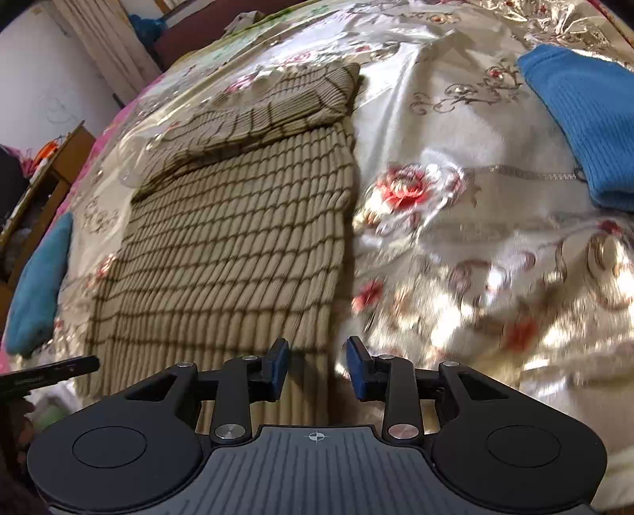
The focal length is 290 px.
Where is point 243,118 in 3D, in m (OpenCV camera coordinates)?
(-0.098, -0.204, 0.341)

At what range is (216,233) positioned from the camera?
0.27 metres

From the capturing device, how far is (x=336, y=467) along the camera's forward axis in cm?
4.5

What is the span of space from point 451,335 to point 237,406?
11.2cm

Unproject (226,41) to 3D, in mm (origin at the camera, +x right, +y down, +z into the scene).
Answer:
(-385, -981, 915)

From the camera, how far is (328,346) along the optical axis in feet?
0.54

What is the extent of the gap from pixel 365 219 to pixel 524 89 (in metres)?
0.27

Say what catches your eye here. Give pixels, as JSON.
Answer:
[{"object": "wooden cabinet", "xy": [47, 178]}]

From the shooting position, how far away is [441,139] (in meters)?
0.22

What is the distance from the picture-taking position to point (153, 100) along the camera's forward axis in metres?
0.81

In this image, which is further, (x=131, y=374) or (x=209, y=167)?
(x=209, y=167)

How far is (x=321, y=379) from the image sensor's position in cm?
15.4

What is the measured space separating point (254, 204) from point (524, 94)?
1.084 feet

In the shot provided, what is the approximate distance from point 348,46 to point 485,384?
0.53 m

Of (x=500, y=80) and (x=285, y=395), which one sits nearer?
(x=285, y=395)

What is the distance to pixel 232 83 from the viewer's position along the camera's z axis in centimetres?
51.4

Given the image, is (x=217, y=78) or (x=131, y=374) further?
(x=217, y=78)

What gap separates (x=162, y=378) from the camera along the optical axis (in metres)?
0.07
